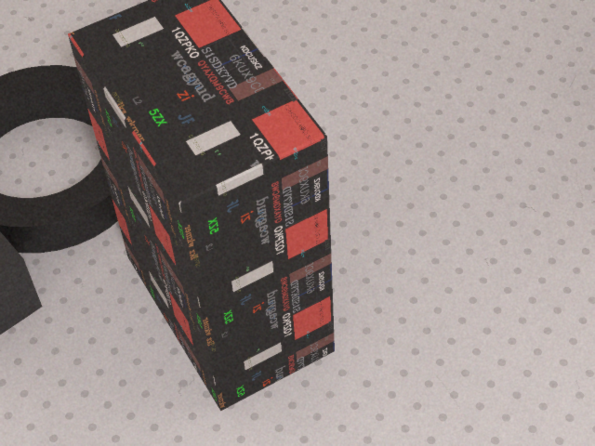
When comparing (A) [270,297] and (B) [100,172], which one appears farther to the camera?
(B) [100,172]

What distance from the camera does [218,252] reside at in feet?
1.644

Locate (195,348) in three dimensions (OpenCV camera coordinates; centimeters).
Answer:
(-4.8, 5.9, 58.4)

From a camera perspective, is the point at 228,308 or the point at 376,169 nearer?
the point at 228,308

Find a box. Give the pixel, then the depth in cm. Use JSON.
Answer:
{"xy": [214, 189], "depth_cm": 46.9}

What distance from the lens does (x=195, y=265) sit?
0.499 meters

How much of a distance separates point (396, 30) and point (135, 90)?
28.3 cm

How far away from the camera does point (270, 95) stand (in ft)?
1.622

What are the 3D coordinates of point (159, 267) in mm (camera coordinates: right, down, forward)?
(-64, 20, 574)

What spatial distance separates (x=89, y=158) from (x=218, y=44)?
0.207 m

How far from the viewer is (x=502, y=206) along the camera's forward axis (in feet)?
2.183

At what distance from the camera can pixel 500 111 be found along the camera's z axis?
0.704 metres

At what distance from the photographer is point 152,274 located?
1.985 ft

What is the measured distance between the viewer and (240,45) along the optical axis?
0.511 metres

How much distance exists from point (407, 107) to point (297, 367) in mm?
181

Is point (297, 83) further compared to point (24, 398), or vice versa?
point (297, 83)

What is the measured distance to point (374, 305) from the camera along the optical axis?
2.075 ft

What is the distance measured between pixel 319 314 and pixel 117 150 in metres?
0.123
